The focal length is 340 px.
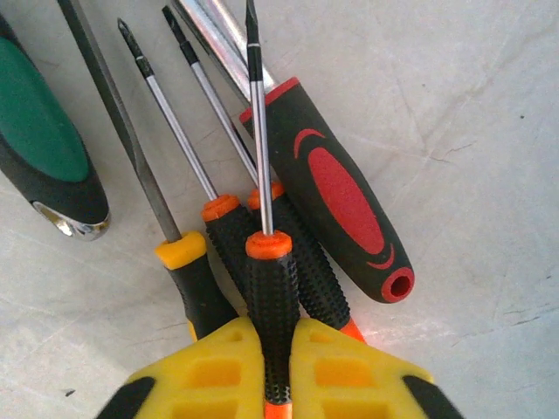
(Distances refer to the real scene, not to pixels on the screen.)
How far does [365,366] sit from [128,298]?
0.238ft

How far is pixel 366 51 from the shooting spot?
0.308ft

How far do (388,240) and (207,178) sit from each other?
2.01 inches

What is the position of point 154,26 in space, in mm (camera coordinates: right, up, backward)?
(-31, 48, -88)

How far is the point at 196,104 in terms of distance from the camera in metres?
0.093

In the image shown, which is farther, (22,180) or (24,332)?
(24,332)

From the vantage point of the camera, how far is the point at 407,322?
0.113 metres

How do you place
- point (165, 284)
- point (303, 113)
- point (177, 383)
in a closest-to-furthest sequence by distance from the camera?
point (177, 383)
point (303, 113)
point (165, 284)

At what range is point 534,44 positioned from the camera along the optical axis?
9.7 centimetres

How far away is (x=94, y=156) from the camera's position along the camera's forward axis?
9.4 centimetres

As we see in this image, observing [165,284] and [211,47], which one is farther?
[165,284]

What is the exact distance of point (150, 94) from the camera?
0.299 feet

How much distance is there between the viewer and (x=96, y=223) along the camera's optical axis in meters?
0.084

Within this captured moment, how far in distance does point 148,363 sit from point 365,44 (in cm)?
11.6

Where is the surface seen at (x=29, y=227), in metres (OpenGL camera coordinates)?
(-0.070, -0.005, -0.097)

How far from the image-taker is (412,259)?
0.108m

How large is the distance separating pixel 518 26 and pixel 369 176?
5.8 centimetres

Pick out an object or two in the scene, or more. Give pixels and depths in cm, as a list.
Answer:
- yellow-collared driver (187,278): 9.0 cm
- thick red-and-black handled screwdriver (337,196): 8.4 cm
- grey worktop (472,105): 9.9 cm
- slim black-handled screwdriver (272,287): 8.1 cm
- green-and-black handle (44,148): 7.5 cm
